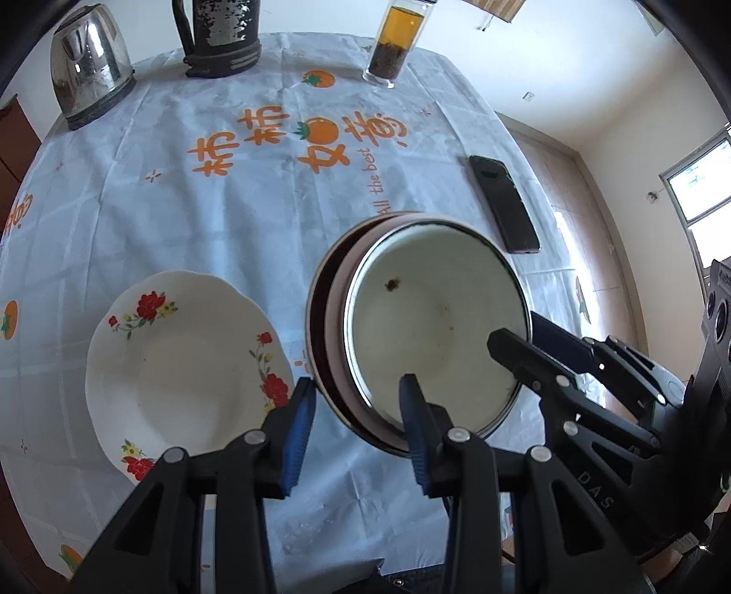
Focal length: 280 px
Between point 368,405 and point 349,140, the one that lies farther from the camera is point 349,140.
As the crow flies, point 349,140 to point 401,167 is 7.4 cm.
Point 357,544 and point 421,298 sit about 23.2 cm from each other.
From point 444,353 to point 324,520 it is 18.2 cm.
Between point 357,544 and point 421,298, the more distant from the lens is point 357,544.
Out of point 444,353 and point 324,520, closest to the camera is point 444,353.
